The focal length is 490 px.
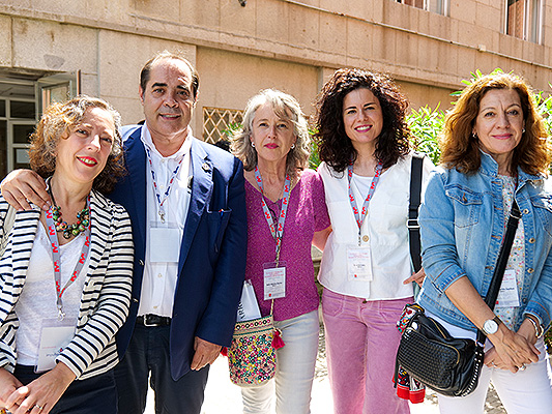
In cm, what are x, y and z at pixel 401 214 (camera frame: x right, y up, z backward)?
(65, -4, -256)

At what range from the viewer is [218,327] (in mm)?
2267

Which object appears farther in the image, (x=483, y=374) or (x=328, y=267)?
(x=328, y=267)

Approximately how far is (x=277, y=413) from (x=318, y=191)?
47.9 inches

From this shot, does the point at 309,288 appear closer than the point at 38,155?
No

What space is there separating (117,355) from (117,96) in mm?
5299

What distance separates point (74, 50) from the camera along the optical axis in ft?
20.9

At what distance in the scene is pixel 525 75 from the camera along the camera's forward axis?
1243 centimetres

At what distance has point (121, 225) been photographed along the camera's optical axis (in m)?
2.07

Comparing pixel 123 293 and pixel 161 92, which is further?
pixel 161 92

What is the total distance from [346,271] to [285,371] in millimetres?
608

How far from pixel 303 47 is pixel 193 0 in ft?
7.26

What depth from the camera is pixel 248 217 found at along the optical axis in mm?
2544

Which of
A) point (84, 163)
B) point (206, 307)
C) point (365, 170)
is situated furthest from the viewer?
point (365, 170)

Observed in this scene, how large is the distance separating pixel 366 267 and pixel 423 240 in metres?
0.42

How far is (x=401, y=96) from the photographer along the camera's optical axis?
2821 mm

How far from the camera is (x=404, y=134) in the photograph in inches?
108

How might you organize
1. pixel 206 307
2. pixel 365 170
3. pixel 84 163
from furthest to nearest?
pixel 365 170 → pixel 206 307 → pixel 84 163

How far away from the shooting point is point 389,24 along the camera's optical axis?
9809 millimetres

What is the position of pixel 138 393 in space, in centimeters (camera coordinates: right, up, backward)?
(-65, -88, -229)

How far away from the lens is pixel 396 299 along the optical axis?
2.54 metres

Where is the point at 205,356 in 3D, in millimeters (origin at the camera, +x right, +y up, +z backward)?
(-330, -701, -2284)

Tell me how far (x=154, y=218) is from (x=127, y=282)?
1.17ft
